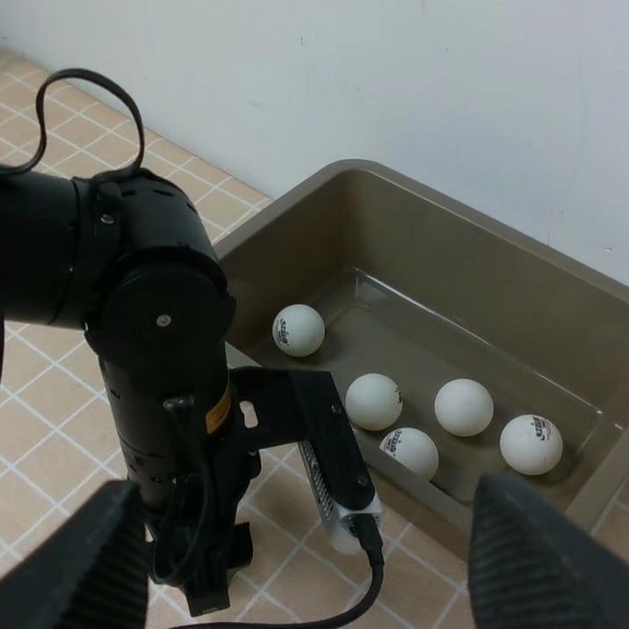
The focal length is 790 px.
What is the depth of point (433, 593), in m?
0.490
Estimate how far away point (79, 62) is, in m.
0.843
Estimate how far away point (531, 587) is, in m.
0.095
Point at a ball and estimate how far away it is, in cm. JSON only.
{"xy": [529, 435], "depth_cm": 52.2}
